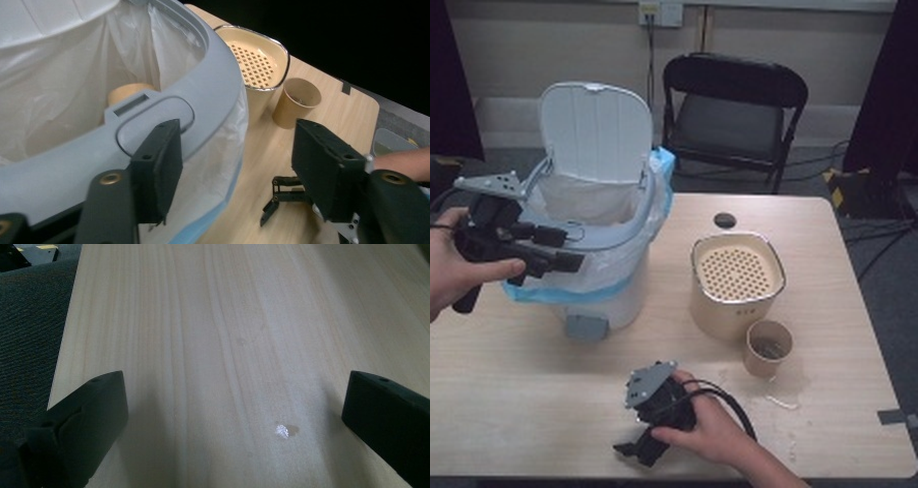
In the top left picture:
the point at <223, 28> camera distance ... 0.392 m
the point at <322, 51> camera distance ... 1.205 m
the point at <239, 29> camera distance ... 0.399 m
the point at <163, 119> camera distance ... 0.116 m
